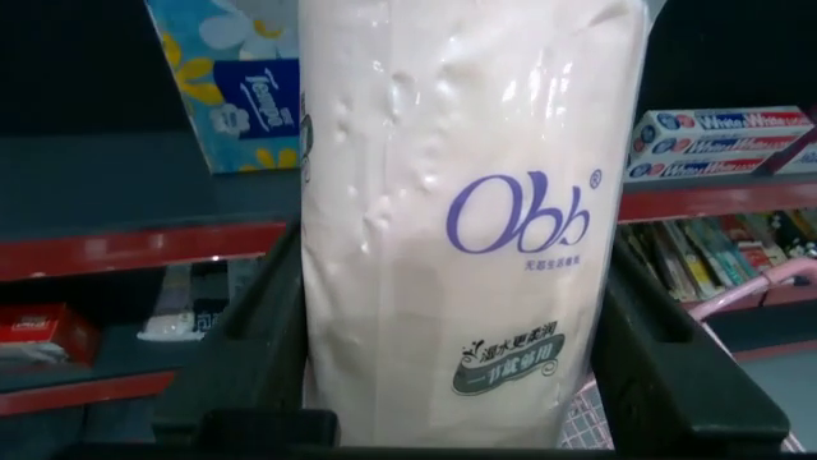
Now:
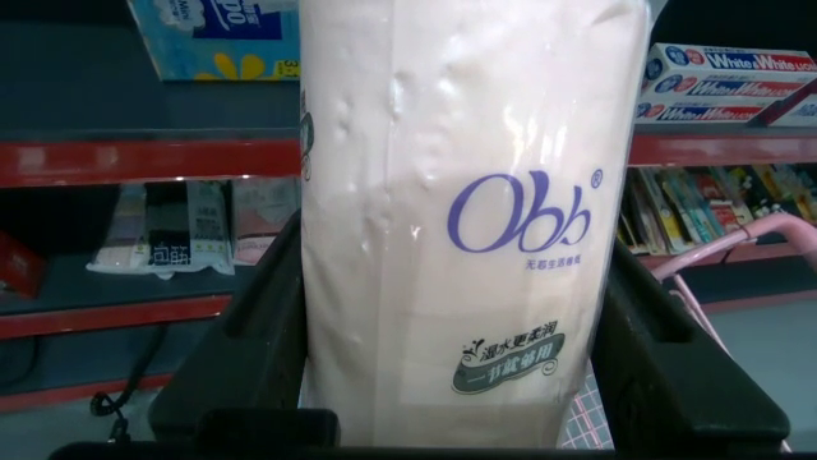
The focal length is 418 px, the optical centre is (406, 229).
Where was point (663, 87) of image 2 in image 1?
[659, 149]
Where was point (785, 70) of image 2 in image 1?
[776, 126]
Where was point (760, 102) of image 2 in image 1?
[759, 154]
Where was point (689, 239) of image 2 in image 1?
[720, 283]
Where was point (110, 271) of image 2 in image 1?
[158, 339]
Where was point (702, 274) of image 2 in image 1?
[739, 319]
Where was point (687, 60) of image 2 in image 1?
[678, 125]
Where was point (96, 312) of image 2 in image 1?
[144, 379]
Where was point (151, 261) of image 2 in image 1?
[195, 328]
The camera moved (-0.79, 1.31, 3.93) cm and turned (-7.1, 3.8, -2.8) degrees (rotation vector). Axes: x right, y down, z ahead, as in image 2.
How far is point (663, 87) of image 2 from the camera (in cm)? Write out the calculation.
Same point in image 1: (659, 149)
Lens distortion: small
Corrected for the turn = (659, 149) rotated by (7.1, -3.8, 2.8) degrees = (634, 110)
Shift in x = 634 − 663 = -29 px
Pixels from centre = 634 − 406 = 228 px
Depth = (focal length × move right − pixels from centre × move ahead) ÷ shift = (418 × (-0.79) − 228 × 3.93) ÷ (-29) = (-330.22 − 896.04) ÷ (-29) = -1226.26 ÷ (-29) = 42.3 cm
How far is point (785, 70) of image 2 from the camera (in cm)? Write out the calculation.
Same point in image 1: (776, 126)
Lens distortion: small
Corrected for the turn = (776, 126) rotated by (7.1, -3.8, 2.8) degrees = (747, 94)
Shift in x = 747 − 785 = -38 px
Pixels from centre = 747 − 406 = 341 px
Depth = (focal length × move right − pixels from centre × move ahead) ÷ shift = (418 × (-0.79) − 341 × 3.93) ÷ (-38) = (-330.22 − 1340.13) ÷ (-38) = -1670.35 ÷ (-38) = 44.0 cm
